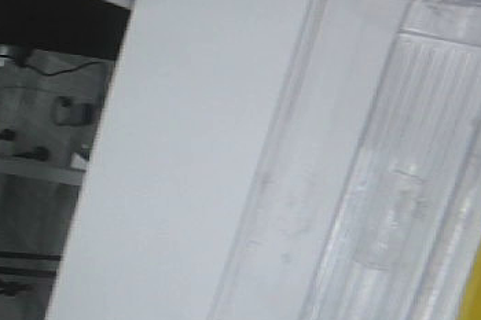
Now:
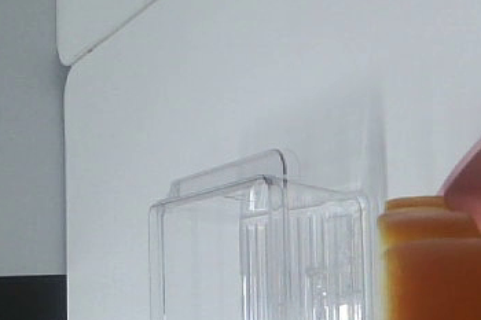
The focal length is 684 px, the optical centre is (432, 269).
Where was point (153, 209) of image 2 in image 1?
out of view
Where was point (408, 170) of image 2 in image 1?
out of view
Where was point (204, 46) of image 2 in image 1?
out of view
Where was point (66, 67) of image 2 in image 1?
out of view
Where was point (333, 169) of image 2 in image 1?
out of view
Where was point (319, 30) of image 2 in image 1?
out of view
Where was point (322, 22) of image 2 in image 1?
out of view
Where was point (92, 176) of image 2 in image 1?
out of view
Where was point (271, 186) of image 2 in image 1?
out of view
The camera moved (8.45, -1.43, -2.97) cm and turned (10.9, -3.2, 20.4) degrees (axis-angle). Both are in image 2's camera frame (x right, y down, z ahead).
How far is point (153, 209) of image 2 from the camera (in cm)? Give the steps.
In image 1: out of view, so can't triangulate
Depth by eye ~ 37.2 cm
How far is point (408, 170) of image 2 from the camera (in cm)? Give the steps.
In image 1: out of view, so can't triangulate
Depth by eye ~ 29.5 cm
